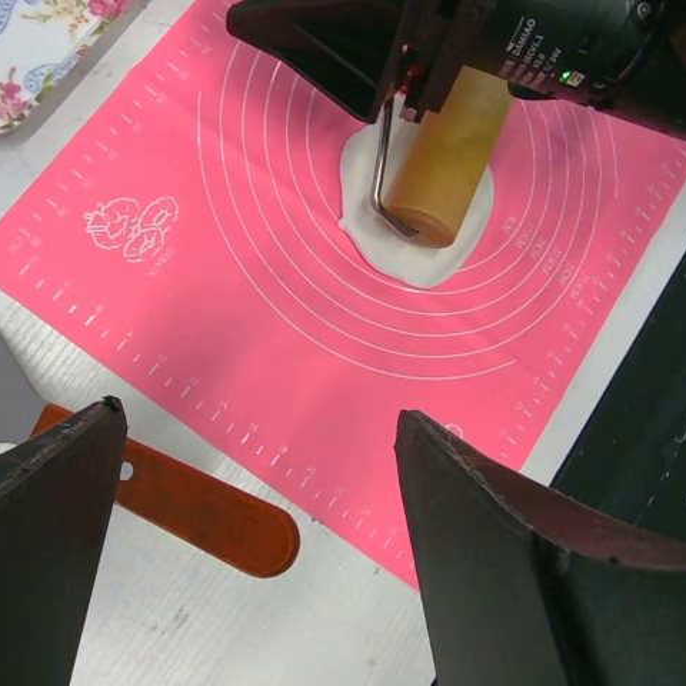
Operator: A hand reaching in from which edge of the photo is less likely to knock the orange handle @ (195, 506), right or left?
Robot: right
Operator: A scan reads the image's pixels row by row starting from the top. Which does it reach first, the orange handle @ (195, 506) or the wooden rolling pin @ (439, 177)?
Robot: the wooden rolling pin
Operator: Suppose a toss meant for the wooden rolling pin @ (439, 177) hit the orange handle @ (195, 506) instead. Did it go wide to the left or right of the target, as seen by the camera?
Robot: left
